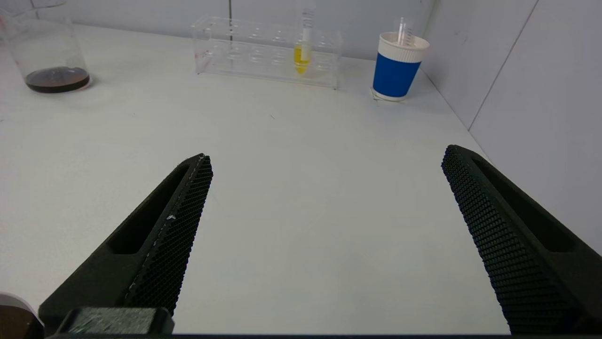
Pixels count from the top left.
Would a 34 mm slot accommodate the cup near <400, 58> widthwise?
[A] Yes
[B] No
B
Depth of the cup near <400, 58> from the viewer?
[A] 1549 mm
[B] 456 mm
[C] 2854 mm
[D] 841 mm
B
